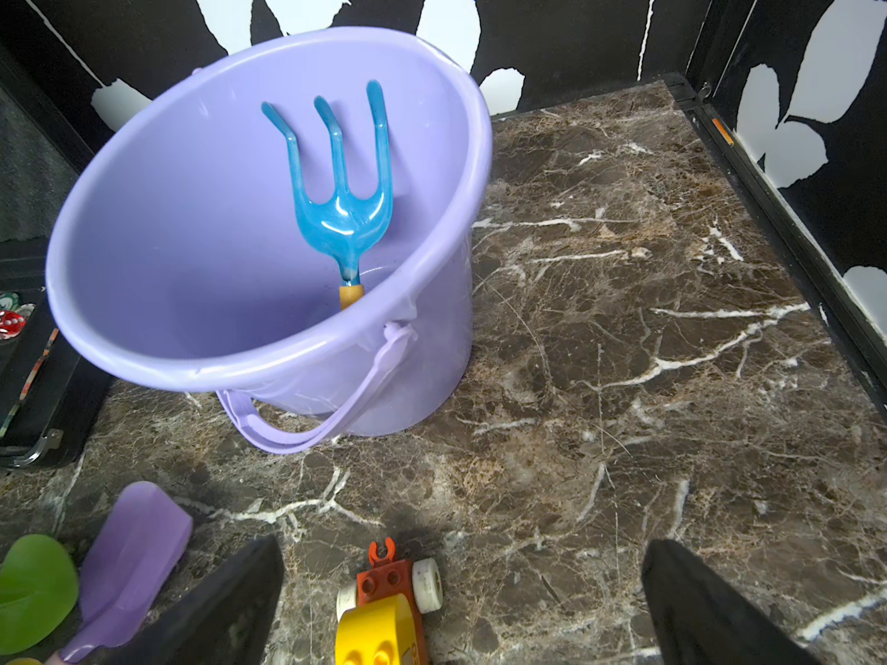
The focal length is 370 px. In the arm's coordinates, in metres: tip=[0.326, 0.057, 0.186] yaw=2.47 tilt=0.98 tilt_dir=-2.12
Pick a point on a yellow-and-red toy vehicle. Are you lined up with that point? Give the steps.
Yellow-and-red toy vehicle: at (385, 604)
Going straight down, the gripper lands at: (505, 559)
Error right in the image: about -0.061 m
Error up in the image: about -0.021 m
Image right, in the arm's axes = (cos(yaw), sin(yaw)) = (cos(2.47), sin(2.47)) = (-0.783, 0.622)
Image up, in the arm's axes = (-sin(yaw), cos(yaw)) = (-0.622, -0.783)
Move = error right * image right + error up * image up = -0.061 * (-0.783, 0.622) + (-0.021) * (-0.622, -0.783) = (0.061, -0.021) m
Goal = tip + move = (0.326, 0.057) + (0.061, -0.021) = (0.387, 0.036) m
Distance to move = sqrt(0.061^2 + (-0.021)^2) = 0.065 m
Lined up (within 0.02 m)? 0.065 >= 0.02, so no
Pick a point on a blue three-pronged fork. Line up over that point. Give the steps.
Blue three-pronged fork: at (342, 191)
Going straight down, the gripper lands at: (505, 559)
Error right in the image: about -0.091 m
Error up in the image: about 0.203 m
Image right, in the arm's axes = (cos(yaw), sin(yaw)) = (cos(2.47), sin(2.47)) = (-0.783, 0.622)
Image up, in the arm's axes = (-sin(yaw), cos(yaw)) = (-0.622, -0.783)
Move = error right * image right + error up * image up = -0.091 * (-0.783, 0.622) + 0.203 * (-0.622, -0.783) = (-0.055, -0.216) m
Goal = tip + move = (0.326, 0.057) + (-0.055, -0.216) = (0.271, -0.159) m
Distance to move = sqrt((-0.055)^2 + (-0.216)^2) = 0.223 m
Already lined up (within 0.02 m)? 0.223 >= 0.02, so no
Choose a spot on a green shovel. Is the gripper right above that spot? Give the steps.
Green shovel: at (25, 587)
Going straight down, the gripper lands at: (505, 559)
Error right in the image: about -0.354 m
Error up in the image: about -0.021 m
Image right, in the arm's axes = (cos(yaw), sin(yaw)) = (cos(2.47), sin(2.47)) = (-0.783, 0.622)
Image up, in the arm's axes = (-sin(yaw), cos(yaw)) = (-0.622, -0.783)
Move = error right * image right + error up * image up = -0.354 * (-0.783, 0.622) + (-0.021) * (-0.622, -0.783) = (0.290, -0.204) m
Goal = tip + move = (0.326, 0.057) + (0.290, -0.204) = (0.616, -0.147) m
Distance to move = sqrt(0.290^2 + (-0.204)^2) = 0.355 m
Lined up (within 0.02 m)? 0.355 >= 0.02, so no
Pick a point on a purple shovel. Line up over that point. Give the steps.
Purple shovel: at (133, 558)
Going straight down, the gripper lands at: (505, 559)
Error right in the image: about -0.270 m
Error up in the image: about -0.003 m
Image right, in the arm's axes = (cos(yaw), sin(yaw)) = (cos(2.47), sin(2.47)) = (-0.783, 0.622)
Image up, in the arm's axes = (-sin(yaw), cos(yaw)) = (-0.622, -0.783)
Move = error right * image right + error up * image up = -0.270 * (-0.783, 0.622) + (-0.003) * (-0.622, -0.783) = (0.213, -0.166) m
Goal = tip + move = (0.326, 0.057) + (0.213, -0.166) = (0.539, -0.109) m
Distance to move = sqrt(0.213^2 + (-0.166)^2) = 0.270 m
Already lined up (within 0.02 m)? 0.270 >= 0.02, so no
